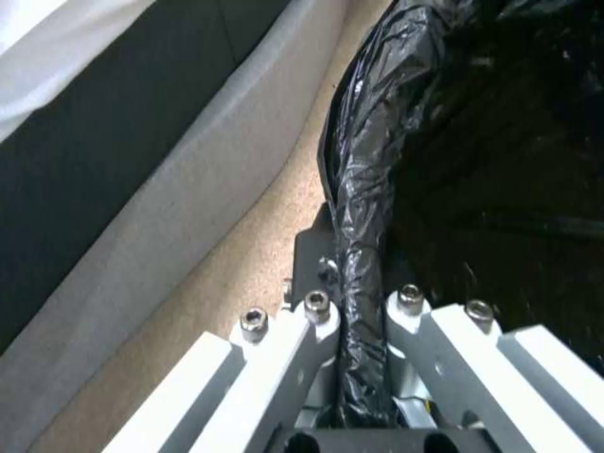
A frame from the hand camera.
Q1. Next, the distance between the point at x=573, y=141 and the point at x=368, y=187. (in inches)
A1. It's about 6.2 inches.

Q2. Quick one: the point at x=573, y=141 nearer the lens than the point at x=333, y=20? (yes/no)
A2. yes

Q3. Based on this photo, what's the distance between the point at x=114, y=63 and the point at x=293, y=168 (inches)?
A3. It comes to 14.7 inches.

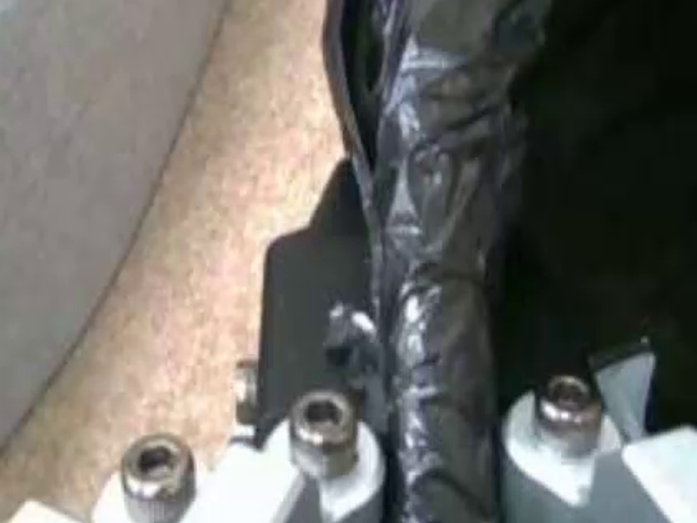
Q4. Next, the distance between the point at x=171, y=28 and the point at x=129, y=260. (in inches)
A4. It's about 4.5 inches.

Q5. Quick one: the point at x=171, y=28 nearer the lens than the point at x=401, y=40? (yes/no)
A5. no

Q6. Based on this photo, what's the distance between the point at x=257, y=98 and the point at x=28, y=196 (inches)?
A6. It comes to 7.5 inches.

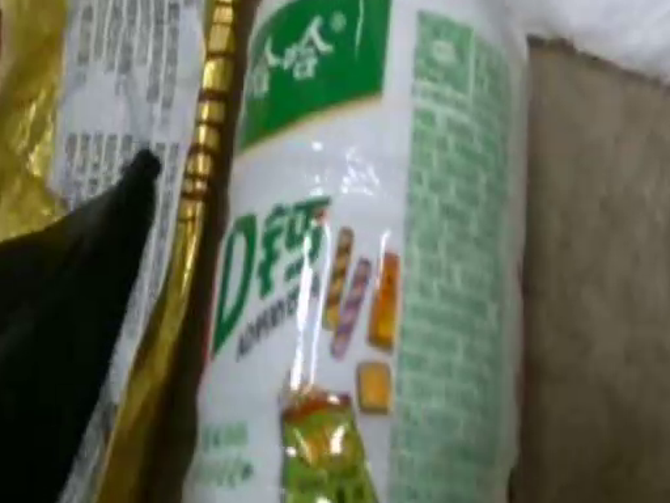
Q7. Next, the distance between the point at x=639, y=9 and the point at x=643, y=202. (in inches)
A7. It's about 1.3 inches.

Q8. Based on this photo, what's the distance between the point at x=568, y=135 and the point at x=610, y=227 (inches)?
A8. It comes to 0.7 inches.

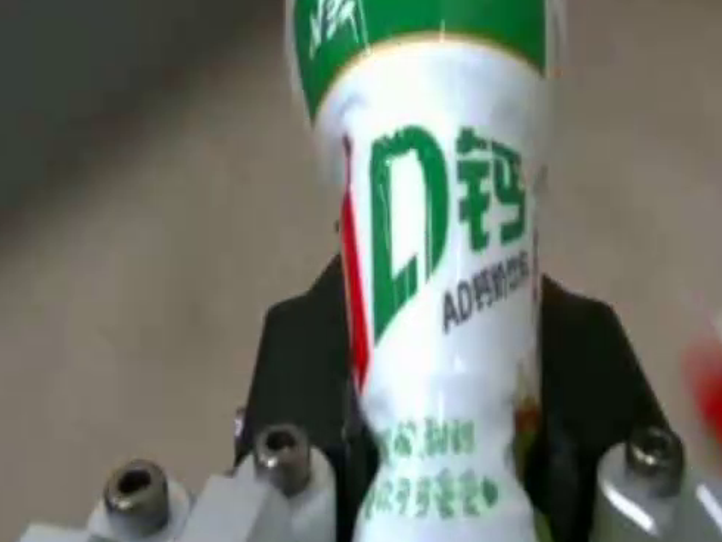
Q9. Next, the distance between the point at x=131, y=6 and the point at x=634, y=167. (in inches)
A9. It's about 17.1 inches.

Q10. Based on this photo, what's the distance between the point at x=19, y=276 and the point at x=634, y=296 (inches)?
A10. It comes to 18.0 inches.

